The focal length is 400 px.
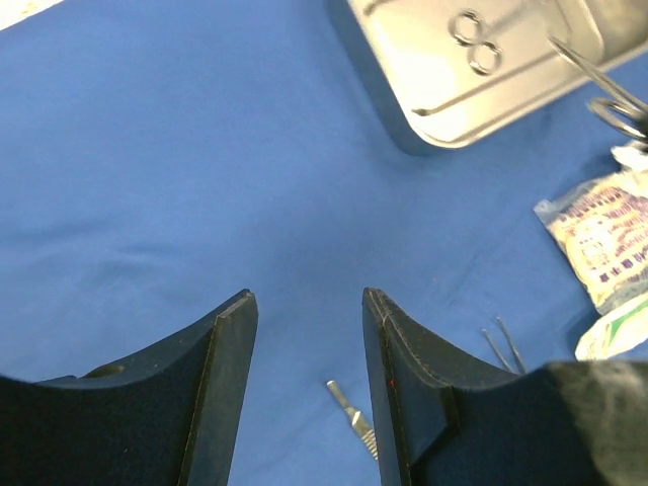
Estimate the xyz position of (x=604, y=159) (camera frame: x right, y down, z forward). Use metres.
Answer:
(0.234, -0.075, 0.332)

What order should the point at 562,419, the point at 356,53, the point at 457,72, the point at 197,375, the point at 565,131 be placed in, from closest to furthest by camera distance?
the point at 562,419
the point at 197,375
the point at 356,53
the point at 457,72
the point at 565,131

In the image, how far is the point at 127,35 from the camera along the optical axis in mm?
249

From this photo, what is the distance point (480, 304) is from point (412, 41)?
204 mm

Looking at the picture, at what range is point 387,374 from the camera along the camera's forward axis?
0.310 feet

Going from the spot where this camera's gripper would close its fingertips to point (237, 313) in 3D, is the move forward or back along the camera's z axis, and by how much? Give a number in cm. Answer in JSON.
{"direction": "back", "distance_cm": 3.2}

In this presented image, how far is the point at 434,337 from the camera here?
3.73 inches

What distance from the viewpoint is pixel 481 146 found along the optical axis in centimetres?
30.6

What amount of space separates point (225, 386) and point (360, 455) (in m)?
0.201

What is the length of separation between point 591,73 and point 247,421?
1.140ft

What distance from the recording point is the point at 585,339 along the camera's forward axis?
0.303 m

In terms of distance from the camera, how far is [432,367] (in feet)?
0.245

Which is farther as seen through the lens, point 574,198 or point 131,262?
point 574,198

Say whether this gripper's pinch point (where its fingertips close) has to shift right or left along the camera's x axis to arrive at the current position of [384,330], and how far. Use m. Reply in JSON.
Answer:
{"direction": "right", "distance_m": 0.022}

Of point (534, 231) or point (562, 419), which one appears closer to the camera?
point (562, 419)

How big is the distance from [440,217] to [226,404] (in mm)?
229

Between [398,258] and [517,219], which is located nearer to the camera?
[398,258]

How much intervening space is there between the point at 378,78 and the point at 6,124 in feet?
0.741

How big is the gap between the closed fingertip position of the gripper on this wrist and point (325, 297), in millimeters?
121

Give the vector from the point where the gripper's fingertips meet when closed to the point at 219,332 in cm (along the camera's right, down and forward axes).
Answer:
(-2.0, 0.2, -5.1)

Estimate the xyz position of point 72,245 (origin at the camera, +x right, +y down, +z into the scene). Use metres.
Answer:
(-0.152, -0.002, 0.234)

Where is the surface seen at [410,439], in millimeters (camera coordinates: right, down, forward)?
(15, 34, 71)

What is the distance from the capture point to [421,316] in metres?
0.284

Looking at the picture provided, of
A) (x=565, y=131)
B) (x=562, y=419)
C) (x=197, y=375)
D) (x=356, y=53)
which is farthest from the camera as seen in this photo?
(x=565, y=131)

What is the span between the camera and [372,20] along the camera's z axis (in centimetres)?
29.0

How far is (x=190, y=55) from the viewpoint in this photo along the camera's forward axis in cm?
25.8

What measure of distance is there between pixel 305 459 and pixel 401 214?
178mm
